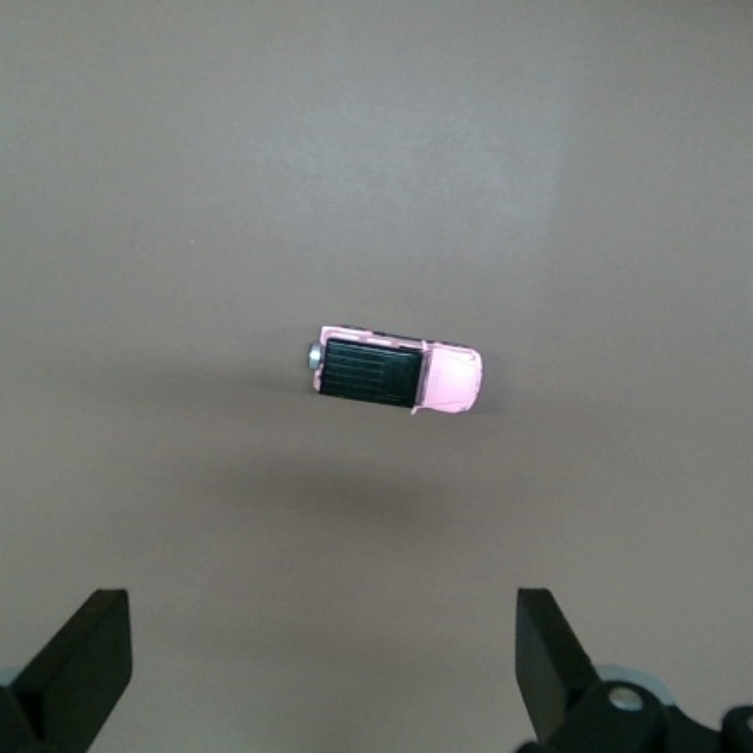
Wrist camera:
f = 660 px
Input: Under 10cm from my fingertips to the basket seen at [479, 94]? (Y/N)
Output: I don't see any basket in this image.
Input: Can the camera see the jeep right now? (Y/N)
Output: Y.
